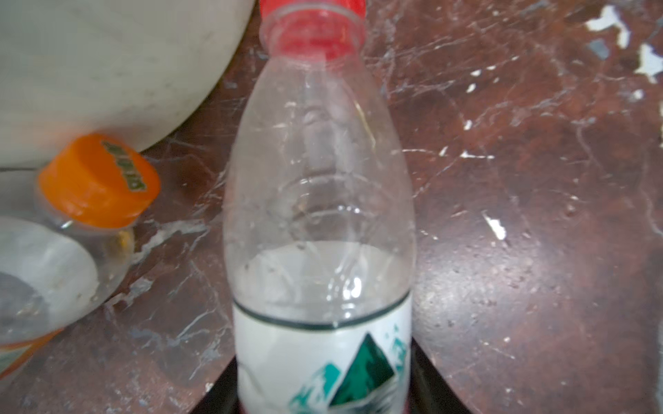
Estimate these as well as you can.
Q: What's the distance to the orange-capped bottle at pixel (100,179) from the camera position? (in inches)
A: 3.1 inches
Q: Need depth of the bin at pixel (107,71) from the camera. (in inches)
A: 2.8 inches
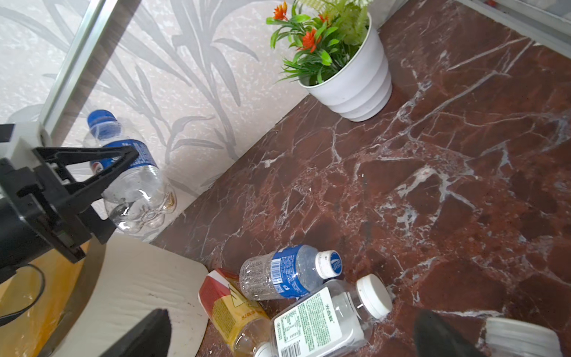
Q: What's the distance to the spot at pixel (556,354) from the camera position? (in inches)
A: 6.4 inches
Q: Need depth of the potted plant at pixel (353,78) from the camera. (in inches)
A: 13.4 inches
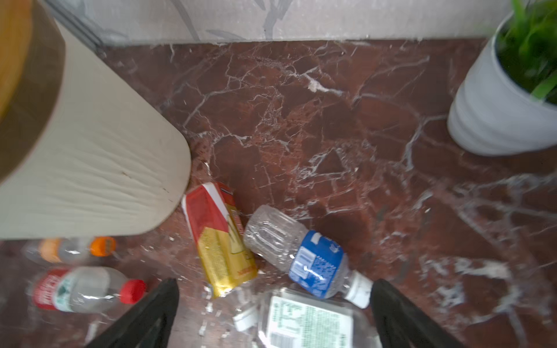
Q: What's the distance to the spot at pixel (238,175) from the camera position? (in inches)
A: 13.7 inches
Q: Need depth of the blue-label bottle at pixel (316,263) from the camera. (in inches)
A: 8.7 inches
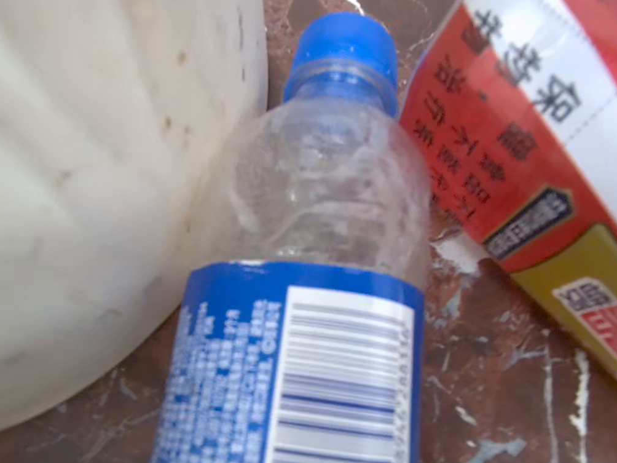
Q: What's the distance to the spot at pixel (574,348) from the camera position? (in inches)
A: 4.7 inches
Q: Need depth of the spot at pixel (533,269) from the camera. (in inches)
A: 3.9 inches
